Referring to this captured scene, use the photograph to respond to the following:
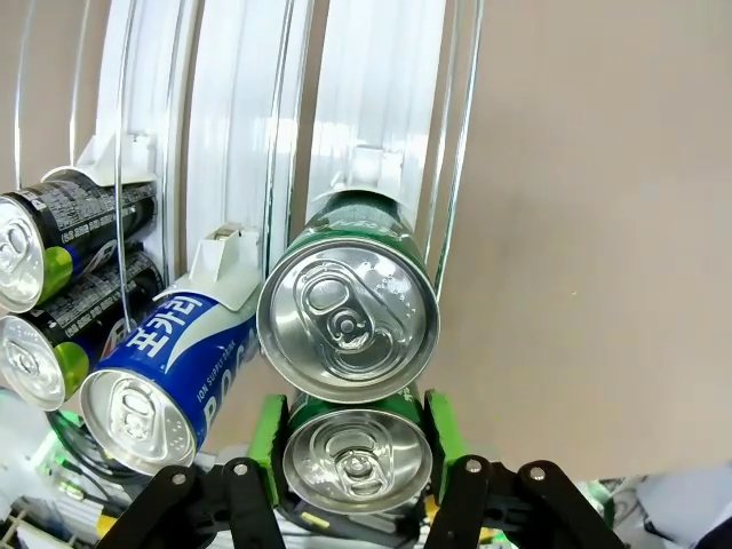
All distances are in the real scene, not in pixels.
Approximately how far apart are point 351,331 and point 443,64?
0.178 meters

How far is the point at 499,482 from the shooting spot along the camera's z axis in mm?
99

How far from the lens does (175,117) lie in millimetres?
217

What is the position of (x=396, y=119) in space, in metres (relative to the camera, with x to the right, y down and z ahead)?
(0.016, -0.092, 0.220)

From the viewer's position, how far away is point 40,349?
0.141 metres

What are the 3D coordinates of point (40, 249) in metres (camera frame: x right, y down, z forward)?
(-0.128, -0.014, 0.127)

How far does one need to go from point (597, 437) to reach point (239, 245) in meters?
0.323

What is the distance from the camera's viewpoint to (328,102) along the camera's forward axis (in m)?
0.216

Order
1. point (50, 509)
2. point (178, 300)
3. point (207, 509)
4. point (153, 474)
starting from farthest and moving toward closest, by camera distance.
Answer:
point (50, 509)
point (178, 300)
point (153, 474)
point (207, 509)

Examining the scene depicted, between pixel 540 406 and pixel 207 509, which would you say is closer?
pixel 207 509

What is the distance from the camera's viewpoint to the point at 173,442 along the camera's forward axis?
0.131 meters

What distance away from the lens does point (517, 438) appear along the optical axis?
30.4 cm

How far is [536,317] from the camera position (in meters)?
0.266

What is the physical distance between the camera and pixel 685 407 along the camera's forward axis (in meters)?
0.297

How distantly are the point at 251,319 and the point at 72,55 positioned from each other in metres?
0.230

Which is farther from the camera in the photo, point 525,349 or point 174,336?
point 525,349

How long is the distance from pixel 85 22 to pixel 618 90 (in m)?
0.360

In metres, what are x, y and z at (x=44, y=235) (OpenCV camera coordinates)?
(-0.129, -0.020, 0.129)

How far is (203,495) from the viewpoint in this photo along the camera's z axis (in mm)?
91

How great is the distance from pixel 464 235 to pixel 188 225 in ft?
0.559

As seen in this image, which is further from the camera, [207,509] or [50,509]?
[50,509]

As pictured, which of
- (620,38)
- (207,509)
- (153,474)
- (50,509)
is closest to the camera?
(207,509)

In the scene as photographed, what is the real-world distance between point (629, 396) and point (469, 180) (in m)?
0.228
